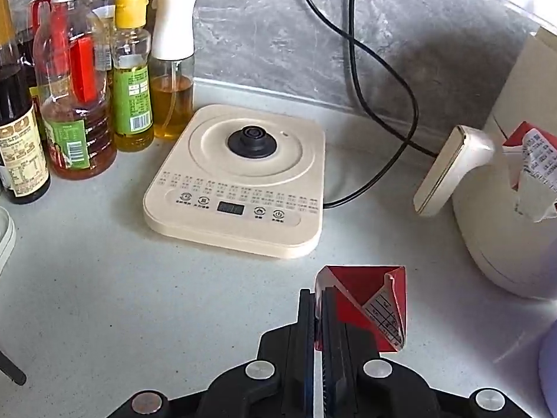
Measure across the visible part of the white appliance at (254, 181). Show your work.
Actual span ≈ 17.0 cm
Edges: (163, 165), (322, 194)
Span in pixels = sqrt((322 - 163)^2 + (194 - 165)^2) = 162 px
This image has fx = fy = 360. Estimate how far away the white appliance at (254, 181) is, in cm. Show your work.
Distance from the camera = focal length * actual span / span in pixels = 360 * 17.0 / 162 = 37.8 cm
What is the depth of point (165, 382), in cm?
22.7
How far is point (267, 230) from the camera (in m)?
0.32
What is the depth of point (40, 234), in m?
0.29
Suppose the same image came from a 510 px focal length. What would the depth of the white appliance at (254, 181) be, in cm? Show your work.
Distance from the camera = focal length * actual span / span in pixels = 510 * 17.0 / 162 = 53.5 cm
